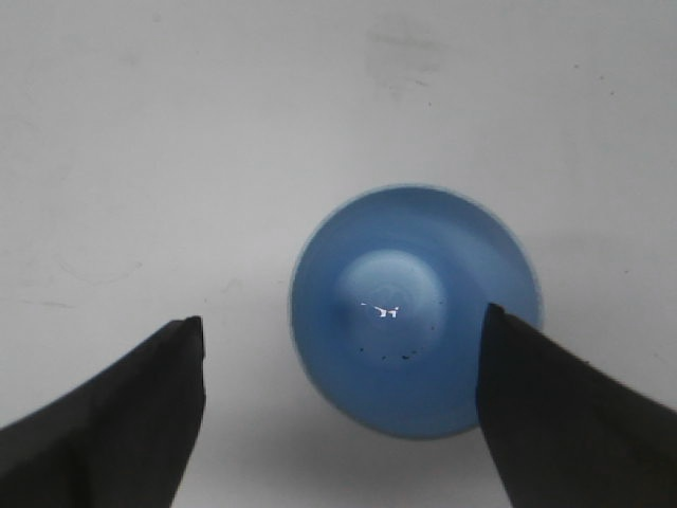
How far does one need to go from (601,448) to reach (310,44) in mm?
225

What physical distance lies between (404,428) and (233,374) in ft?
0.319

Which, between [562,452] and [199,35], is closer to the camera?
[562,452]

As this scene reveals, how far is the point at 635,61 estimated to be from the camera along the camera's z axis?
0.843 feet

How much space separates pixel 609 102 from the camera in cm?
25.3

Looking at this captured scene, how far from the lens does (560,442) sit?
0.085 m

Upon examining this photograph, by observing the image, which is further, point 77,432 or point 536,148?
point 536,148

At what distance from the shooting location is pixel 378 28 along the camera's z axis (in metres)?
0.258

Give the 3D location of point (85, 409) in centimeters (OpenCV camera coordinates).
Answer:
(-3.6, 2.5, 7.4)

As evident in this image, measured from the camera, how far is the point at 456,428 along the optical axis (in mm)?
150

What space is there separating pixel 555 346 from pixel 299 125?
18.0cm

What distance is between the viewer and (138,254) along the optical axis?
0.778ft

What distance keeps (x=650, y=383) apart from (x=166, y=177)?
0.238m

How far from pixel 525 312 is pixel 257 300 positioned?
0.391 ft

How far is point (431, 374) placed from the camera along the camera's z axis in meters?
0.207

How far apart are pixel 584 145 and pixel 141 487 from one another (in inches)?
9.31

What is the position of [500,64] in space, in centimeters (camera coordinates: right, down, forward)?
(7.9, -8.2, 25.6)

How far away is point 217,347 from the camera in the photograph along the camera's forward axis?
23.1 cm

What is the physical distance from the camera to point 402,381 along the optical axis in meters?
0.210

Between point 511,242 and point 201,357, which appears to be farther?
point 511,242

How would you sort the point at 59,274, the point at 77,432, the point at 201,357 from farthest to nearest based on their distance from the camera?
1. the point at 59,274
2. the point at 201,357
3. the point at 77,432

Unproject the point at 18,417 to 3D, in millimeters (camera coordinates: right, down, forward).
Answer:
(-138, 80, 225)

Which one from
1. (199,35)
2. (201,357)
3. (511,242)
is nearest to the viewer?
(201,357)
